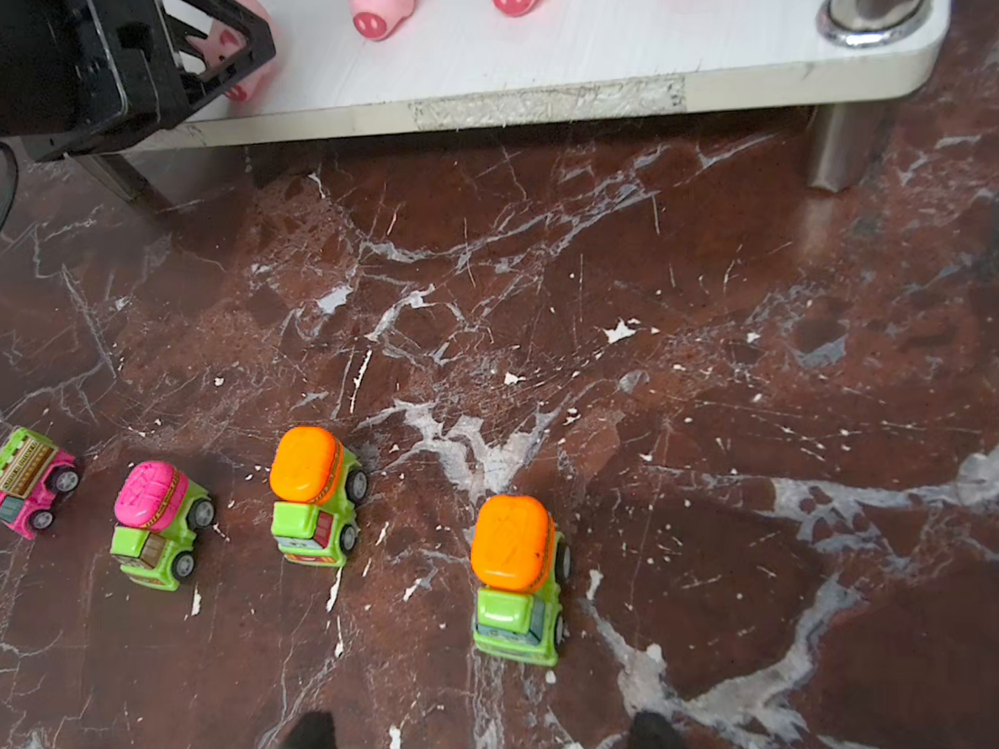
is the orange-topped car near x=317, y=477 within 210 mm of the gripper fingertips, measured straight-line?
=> Yes
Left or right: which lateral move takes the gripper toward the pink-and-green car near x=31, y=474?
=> left
